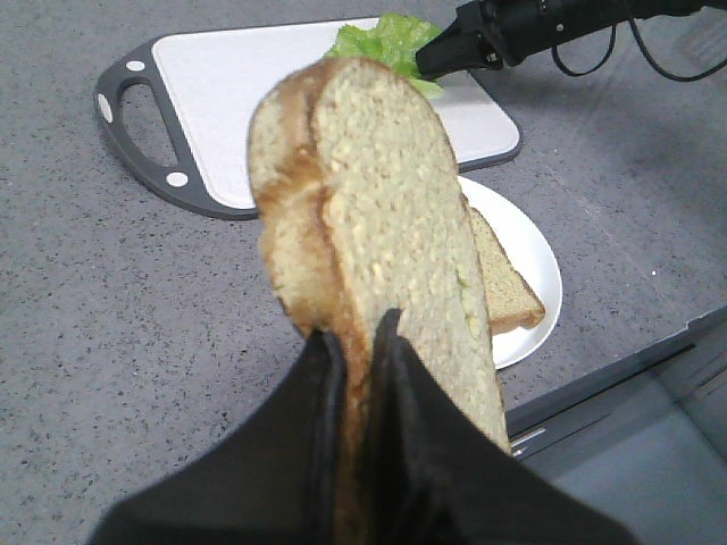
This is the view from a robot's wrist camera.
How far is it from point (315,219) over to point (410,503)? Use centimetres. Digits only. Answer: 6.2
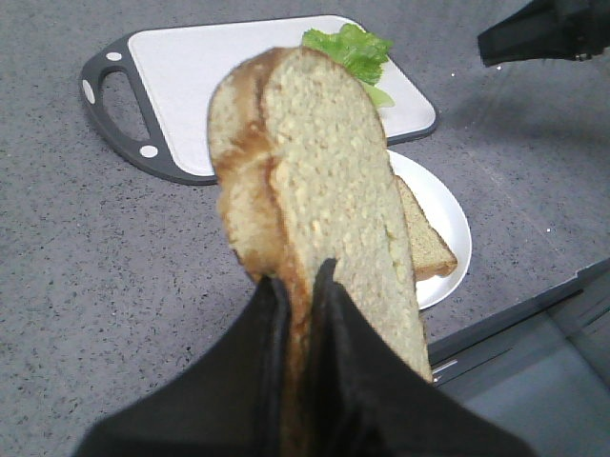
How far is it from point (296,295) over to point (550,277)? Use centimetres. Digits only. Answer: 37.8
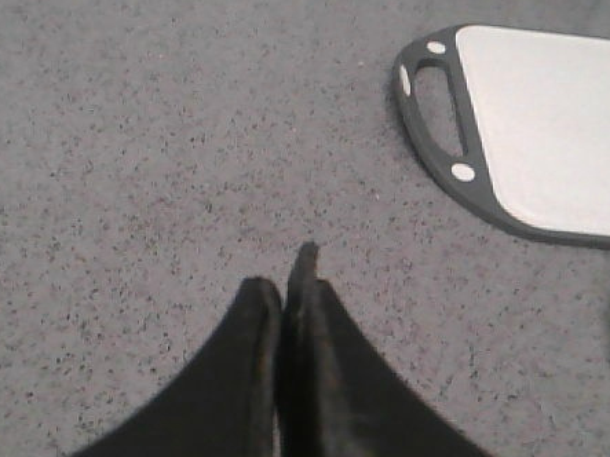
How far is it from point (174,123) over to point (358,390)? Use centimetres. Digits only. Answer: 38.2
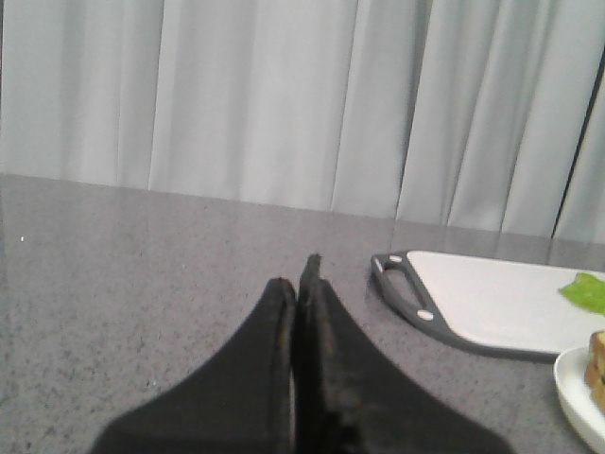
How far is it from point (230,51) over to point (323,392)? Use centimetres. Digits only. Answer: 71.4
